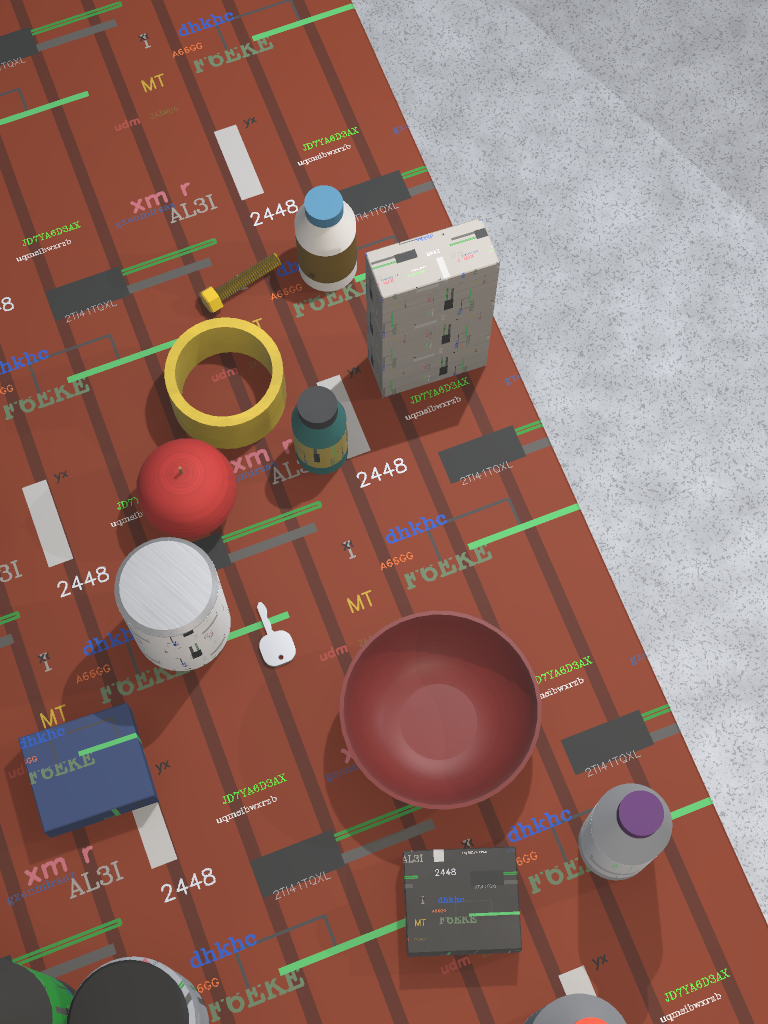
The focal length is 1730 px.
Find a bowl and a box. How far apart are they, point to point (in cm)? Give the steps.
Bowl: pixel (440, 710), depth ~ 130.2 cm
Box: pixel (88, 770), depth ~ 126.3 cm
Offset across the image ~ 26.2 cm
Depth offset = 130.2 - 126.3 = 3.9 cm
Distance = sqrt(offset across the image**2 + depth offset**2) = sqrt(26.2**2 + 3.9**2) = 26.5 cm
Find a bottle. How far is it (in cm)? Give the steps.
Location: (319, 431)
Edge pixels: (293, 433), (346, 426)
Size in pixels = sqrt((346 - 293)**2 + (433 - 426)**2) = 53 px
Physical size ~ 4.0 cm
Depth = focal length * physical size / size in pixels = 1730 * 4.0 / 53 = 130.6 cm
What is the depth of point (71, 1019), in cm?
111.8
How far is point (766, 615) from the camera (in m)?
1.994
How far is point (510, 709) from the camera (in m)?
1.290
